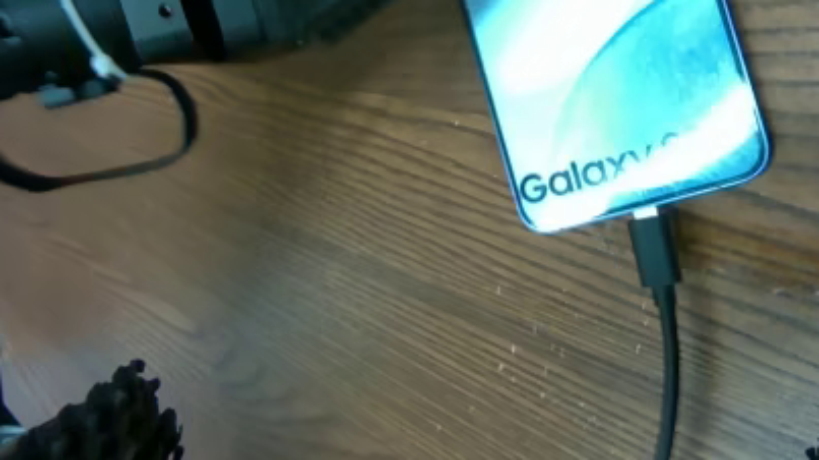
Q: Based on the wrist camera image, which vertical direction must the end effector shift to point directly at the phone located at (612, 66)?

Up

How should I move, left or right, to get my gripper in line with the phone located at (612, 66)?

Right

